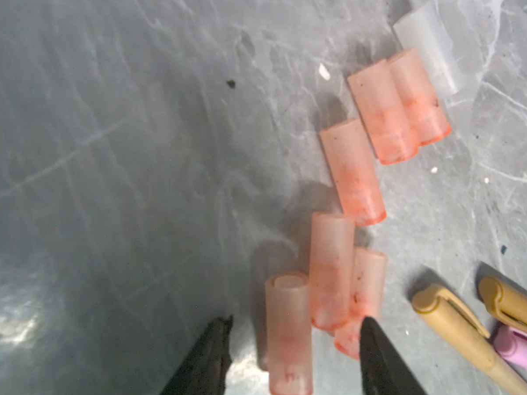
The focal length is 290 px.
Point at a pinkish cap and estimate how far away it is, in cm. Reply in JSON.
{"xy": [524, 349], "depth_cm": 15.5}
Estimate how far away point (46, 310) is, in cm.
7.8
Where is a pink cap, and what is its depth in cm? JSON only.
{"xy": [375, 95], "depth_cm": 10.9}
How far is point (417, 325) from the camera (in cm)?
13.7
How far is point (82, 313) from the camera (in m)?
0.081
